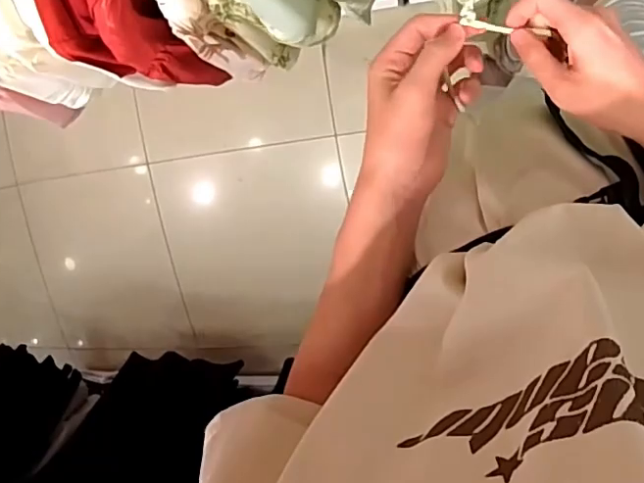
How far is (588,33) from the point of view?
37.2 centimetres

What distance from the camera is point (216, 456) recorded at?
1.414ft

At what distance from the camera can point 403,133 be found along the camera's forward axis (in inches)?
16.73

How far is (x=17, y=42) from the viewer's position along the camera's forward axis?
2.247 feet

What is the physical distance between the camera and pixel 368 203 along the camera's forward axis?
1.477ft

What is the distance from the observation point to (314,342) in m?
0.49

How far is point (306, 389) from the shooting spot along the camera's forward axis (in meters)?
0.49

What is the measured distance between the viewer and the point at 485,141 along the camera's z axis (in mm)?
506
